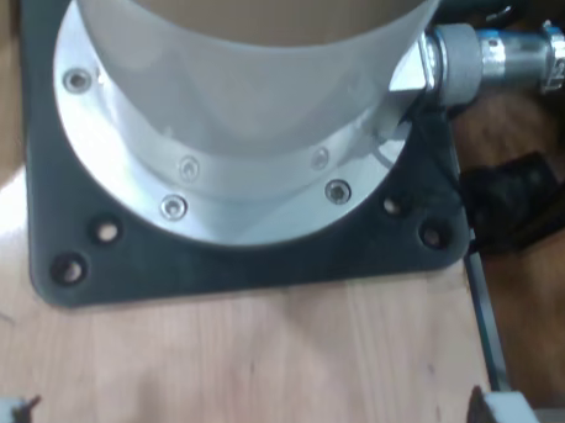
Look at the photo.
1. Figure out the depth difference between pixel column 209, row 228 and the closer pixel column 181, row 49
8.5 cm
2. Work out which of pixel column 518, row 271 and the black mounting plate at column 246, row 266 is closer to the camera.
the black mounting plate at column 246, row 266
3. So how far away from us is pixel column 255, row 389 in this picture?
23.9 cm
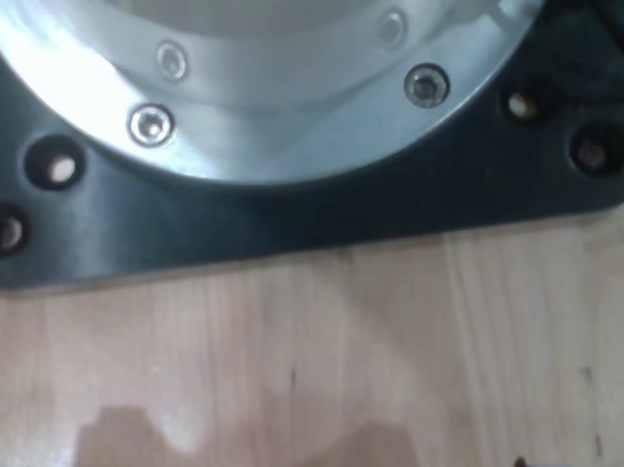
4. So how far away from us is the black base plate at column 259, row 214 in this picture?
17.0 cm
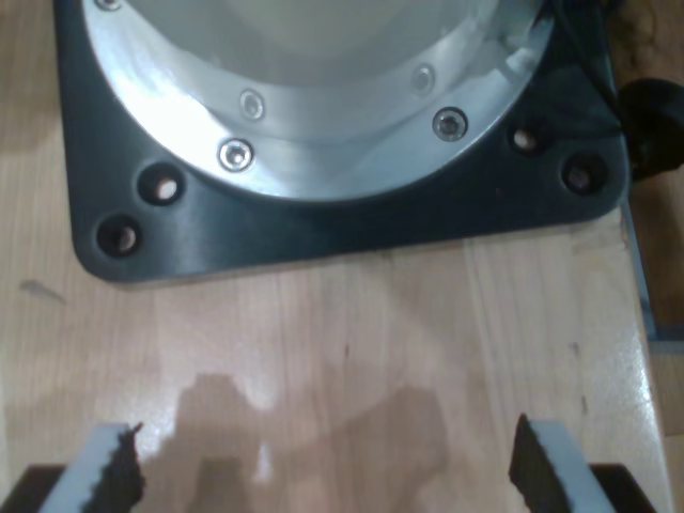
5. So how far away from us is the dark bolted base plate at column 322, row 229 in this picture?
17.0 cm
